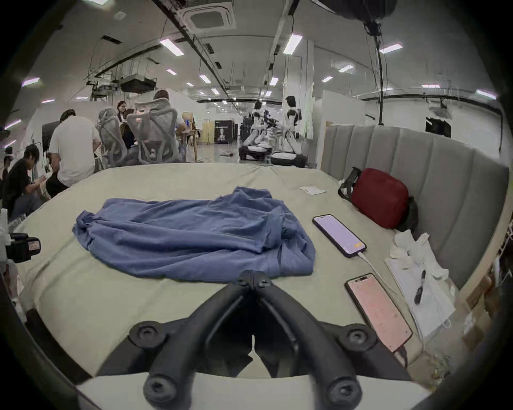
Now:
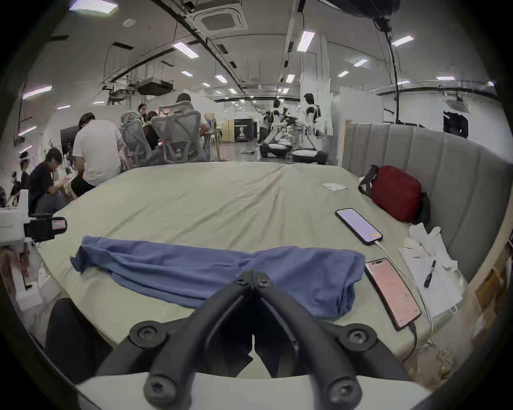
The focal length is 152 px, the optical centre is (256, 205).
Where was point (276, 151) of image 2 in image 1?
[255, 154]
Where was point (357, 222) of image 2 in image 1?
[337, 231]
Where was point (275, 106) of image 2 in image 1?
[256, 107]
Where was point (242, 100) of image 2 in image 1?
[224, 101]
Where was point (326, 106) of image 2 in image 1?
[307, 110]
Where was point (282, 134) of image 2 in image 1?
[262, 137]
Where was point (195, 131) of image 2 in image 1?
[171, 130]
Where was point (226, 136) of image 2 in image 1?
[206, 138]
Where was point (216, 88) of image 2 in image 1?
[199, 88]
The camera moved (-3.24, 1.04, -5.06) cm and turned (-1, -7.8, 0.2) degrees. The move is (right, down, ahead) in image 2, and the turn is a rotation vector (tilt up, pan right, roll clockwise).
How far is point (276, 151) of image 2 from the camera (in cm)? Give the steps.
In image 1: (255, 154)
Lens distortion: small
Corrected for the turn = (255, 154) rotated by (1, 7.8, -0.2) degrees = (276, 151)
Disparity in x = 276 - 276 = 0 px, too small to triangulate
Depth by eye ≈ 361.2 cm
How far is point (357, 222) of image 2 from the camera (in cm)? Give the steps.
In image 1: (337, 231)
Lens distortion: too large to triangulate
Depth by eye ≈ 38.0 cm
